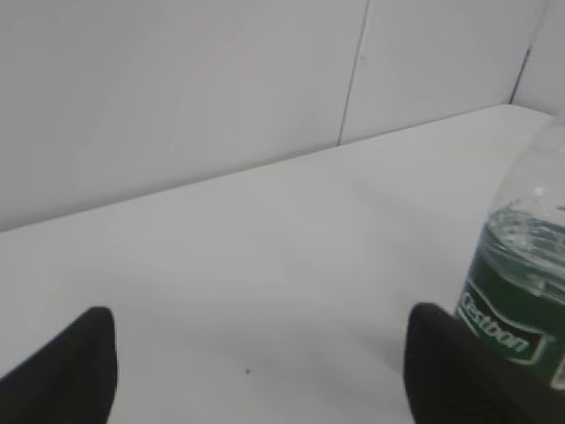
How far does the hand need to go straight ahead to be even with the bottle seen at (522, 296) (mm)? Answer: ~73 mm
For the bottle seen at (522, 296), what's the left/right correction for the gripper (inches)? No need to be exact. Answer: 4 in to the right
